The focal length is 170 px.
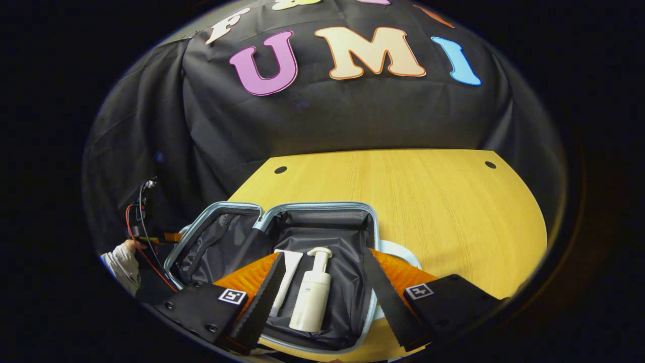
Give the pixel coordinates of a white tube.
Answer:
(283, 282)

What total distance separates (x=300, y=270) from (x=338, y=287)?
85mm

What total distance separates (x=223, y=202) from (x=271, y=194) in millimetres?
169

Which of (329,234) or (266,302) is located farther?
(329,234)

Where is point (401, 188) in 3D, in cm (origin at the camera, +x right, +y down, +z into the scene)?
(23.2, 0.9, 43.5)

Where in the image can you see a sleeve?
[122, 259]

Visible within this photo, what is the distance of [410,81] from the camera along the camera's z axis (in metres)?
0.431

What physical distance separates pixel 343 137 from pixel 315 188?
0.295 metres

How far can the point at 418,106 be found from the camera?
49.1cm

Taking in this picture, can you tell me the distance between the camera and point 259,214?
37.8 cm

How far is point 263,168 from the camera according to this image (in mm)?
716

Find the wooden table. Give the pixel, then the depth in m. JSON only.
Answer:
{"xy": [453, 212], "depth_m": 0.314}

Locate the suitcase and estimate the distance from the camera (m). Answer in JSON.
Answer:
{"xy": [322, 214], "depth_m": 0.330}

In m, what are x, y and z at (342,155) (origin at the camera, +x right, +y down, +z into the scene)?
(0.084, -0.144, 0.669)

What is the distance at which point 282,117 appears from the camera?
0.616 meters

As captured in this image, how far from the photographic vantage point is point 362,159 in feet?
2.028

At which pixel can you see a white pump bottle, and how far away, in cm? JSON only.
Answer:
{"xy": [311, 297], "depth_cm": 19.6}

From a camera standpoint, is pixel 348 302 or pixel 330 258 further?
pixel 330 258

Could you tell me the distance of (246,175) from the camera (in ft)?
2.733

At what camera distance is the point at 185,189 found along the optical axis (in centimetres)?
59.7

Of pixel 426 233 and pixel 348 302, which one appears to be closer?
pixel 348 302

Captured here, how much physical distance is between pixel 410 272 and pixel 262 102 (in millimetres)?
754
